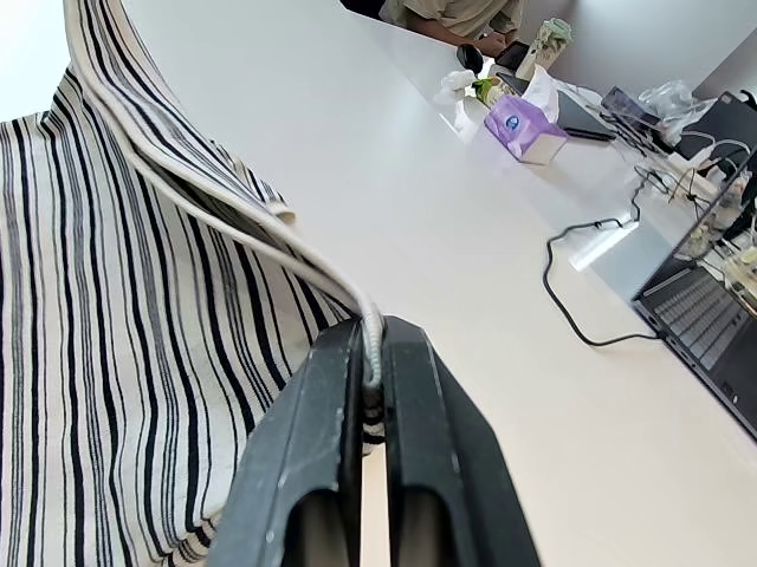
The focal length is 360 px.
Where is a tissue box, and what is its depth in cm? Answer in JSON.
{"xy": [516, 123], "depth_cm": 65.5}
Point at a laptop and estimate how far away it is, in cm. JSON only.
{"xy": [698, 298], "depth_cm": 59.8}
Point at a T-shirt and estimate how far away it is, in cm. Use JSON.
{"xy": [464, 17], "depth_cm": 120.9}
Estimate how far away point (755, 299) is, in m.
0.716
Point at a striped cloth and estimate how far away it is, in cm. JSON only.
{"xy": [109, 325], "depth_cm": 20.8}
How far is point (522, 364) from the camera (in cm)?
35.5
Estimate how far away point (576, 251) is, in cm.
53.9
